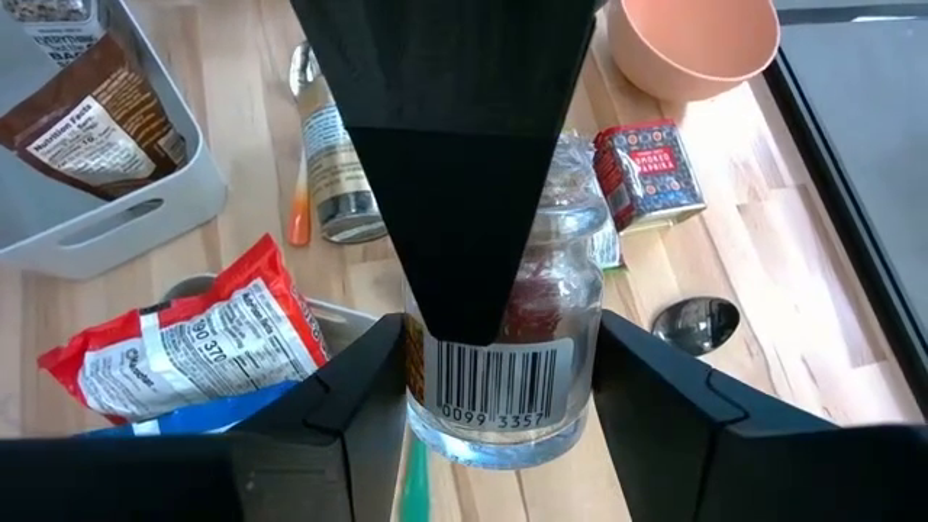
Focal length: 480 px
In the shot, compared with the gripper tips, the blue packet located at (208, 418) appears lower.
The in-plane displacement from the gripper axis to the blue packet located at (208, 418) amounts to 5.1 in to the left and 3.6 in down.
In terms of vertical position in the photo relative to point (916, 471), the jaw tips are further up.
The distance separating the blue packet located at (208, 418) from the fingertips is 7.0 in.
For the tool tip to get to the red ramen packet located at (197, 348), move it 5.3 in to the left, 2.5 in down and 3.9 in forward.
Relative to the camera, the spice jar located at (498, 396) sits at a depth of 3.5 in.
